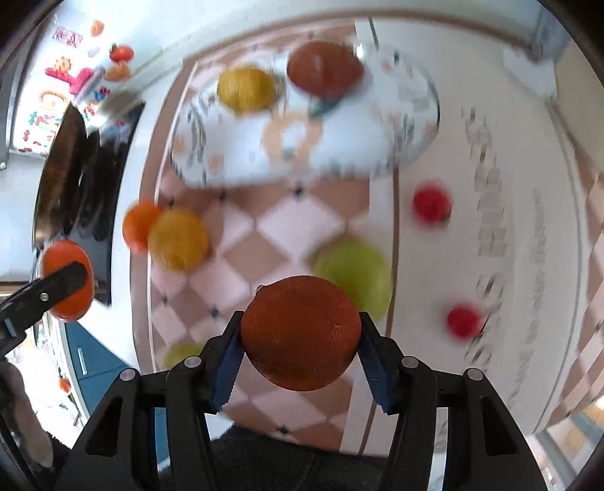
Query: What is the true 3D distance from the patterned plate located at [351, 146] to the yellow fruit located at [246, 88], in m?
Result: 0.108 m
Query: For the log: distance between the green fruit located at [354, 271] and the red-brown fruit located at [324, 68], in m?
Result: 0.157 m
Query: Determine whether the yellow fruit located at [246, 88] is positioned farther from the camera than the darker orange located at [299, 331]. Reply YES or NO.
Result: YES
